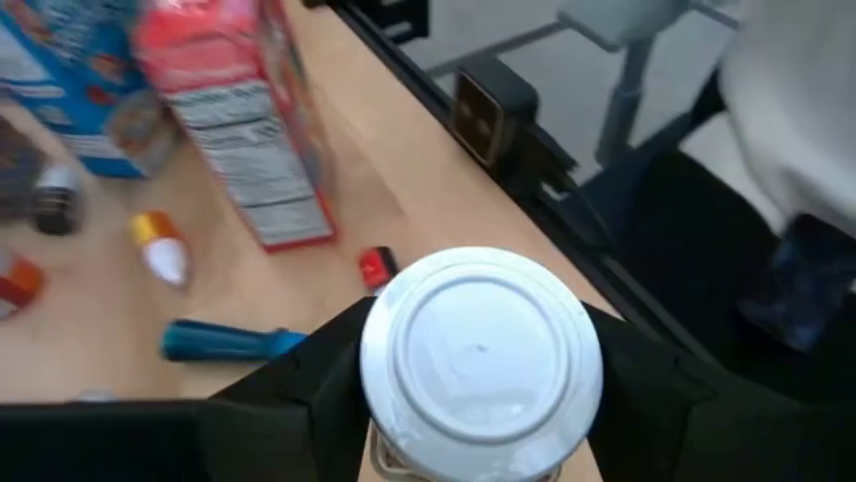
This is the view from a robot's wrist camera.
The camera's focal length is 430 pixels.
[request] Distance of the blue tube at <226, 343> from the lens (centimetres)? Just the number.
[reply] 19
[request] the move, not forward, that aims the claw at the blue tube at <226, 343> (centimetres)? Just the number. Count right and up as positive.
[reply] -10, -5
